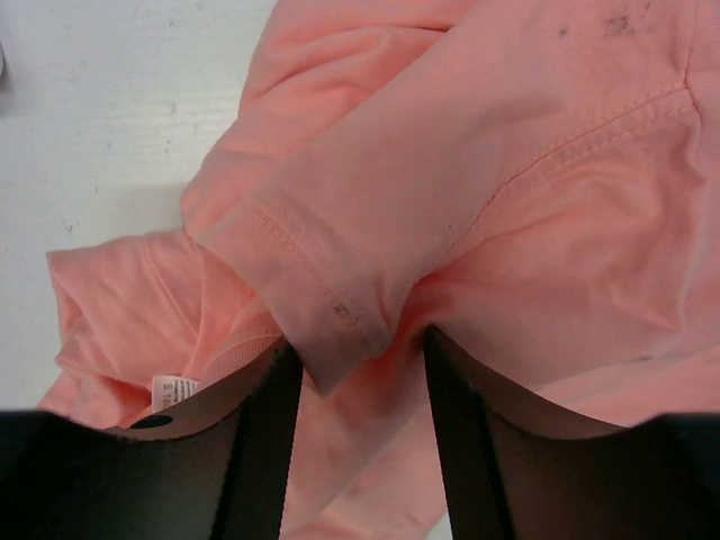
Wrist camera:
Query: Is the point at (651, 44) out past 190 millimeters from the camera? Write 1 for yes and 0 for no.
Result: 0
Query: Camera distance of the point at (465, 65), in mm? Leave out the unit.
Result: 120
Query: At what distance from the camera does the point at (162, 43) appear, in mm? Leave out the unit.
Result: 187
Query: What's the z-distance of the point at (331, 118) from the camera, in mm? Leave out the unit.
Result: 146
